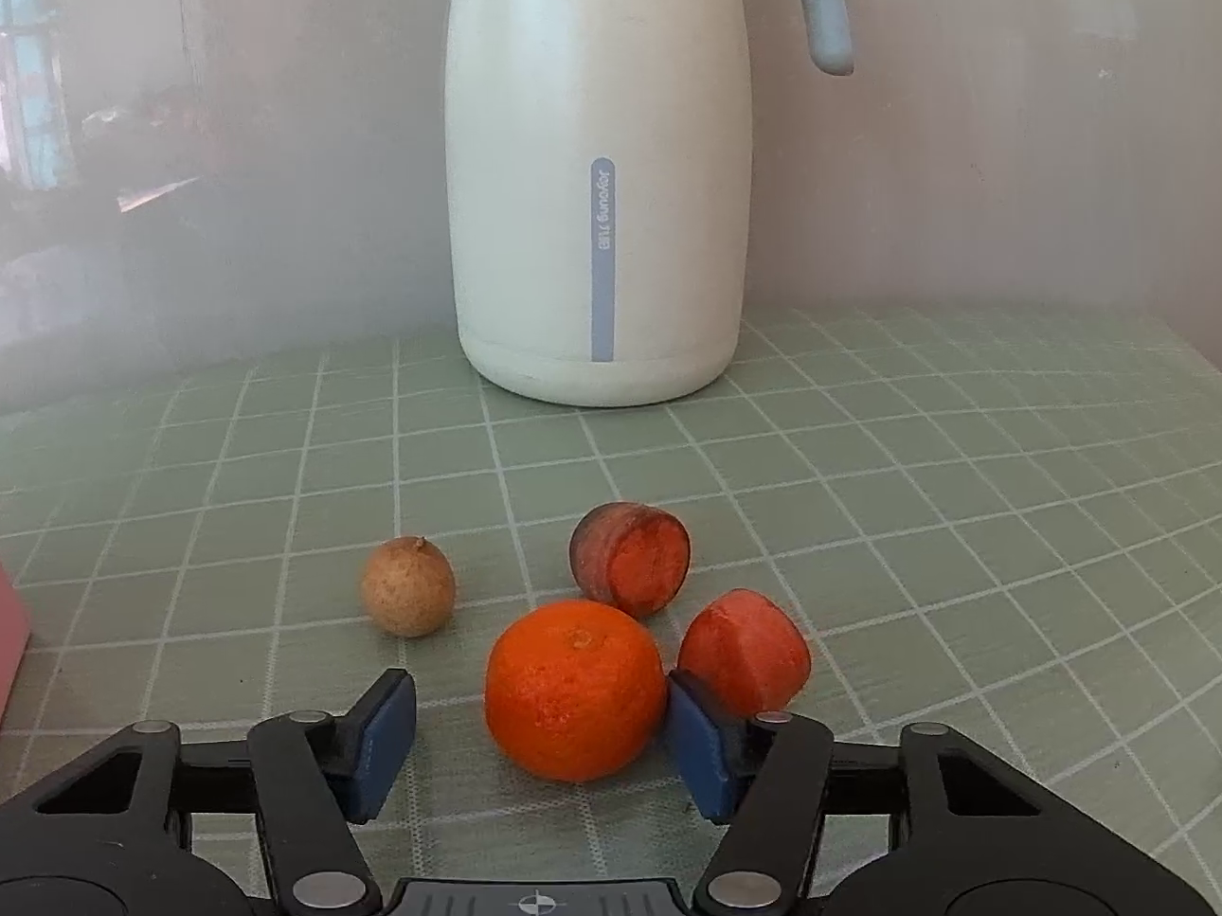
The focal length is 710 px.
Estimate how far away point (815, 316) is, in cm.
36.8
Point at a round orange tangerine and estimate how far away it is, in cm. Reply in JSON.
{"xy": [574, 691], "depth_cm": 13.0}
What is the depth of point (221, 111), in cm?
30.0
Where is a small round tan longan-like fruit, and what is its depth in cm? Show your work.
Location: (408, 586)
Edge pixels: (391, 539), (424, 637)
Size in pixels = √((424 − 391)² + (637 − 539)²) = 103 px
True size ≈ 2.7 cm
Distance = focal length × true size ÷ size in pixels = 710 × 2.7 ÷ 103 = 18.6 cm
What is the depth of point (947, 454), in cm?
25.4
